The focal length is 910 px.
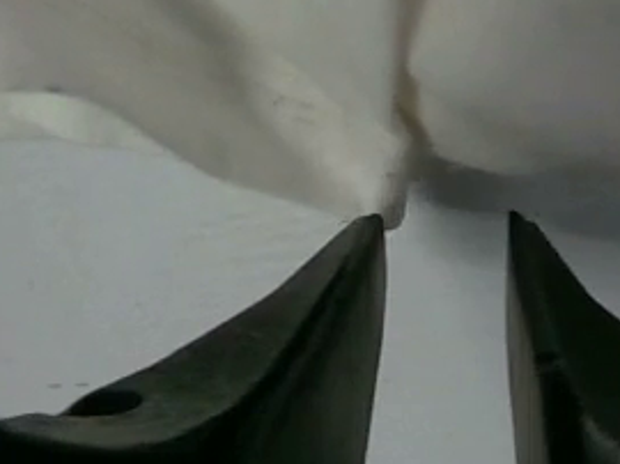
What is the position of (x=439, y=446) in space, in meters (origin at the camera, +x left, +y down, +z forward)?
(-0.027, 0.045, 0.192)

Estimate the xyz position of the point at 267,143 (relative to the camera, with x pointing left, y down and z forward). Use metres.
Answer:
(0.007, -0.014, 0.149)

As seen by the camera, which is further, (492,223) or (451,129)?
(492,223)

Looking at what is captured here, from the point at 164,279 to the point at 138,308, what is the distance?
0.039 feet

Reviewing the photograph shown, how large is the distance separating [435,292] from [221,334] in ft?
0.250

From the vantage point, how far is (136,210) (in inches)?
7.38

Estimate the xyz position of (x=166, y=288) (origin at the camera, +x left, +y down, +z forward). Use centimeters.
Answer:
(2.9, 1.1, 19.6)

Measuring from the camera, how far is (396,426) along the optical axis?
0.193 metres

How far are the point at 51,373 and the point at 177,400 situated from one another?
0.151m

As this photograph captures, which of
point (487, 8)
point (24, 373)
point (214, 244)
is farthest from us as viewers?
point (24, 373)

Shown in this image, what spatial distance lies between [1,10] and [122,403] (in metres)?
0.071

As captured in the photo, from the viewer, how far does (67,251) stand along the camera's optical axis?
20.1 cm

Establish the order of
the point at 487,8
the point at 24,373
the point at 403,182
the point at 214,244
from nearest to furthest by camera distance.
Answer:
the point at 487,8
the point at 403,182
the point at 214,244
the point at 24,373

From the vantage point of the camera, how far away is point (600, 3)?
0.365ft

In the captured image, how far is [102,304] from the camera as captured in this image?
20.6 centimetres

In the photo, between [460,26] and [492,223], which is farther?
[492,223]

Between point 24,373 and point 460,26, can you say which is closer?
point 460,26

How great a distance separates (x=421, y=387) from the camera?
0.185 metres

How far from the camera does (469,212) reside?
0.158 metres

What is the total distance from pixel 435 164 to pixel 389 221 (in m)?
0.013

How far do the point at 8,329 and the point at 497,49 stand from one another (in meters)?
0.145

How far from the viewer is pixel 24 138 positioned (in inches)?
7.39

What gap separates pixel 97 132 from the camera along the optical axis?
17.2 cm
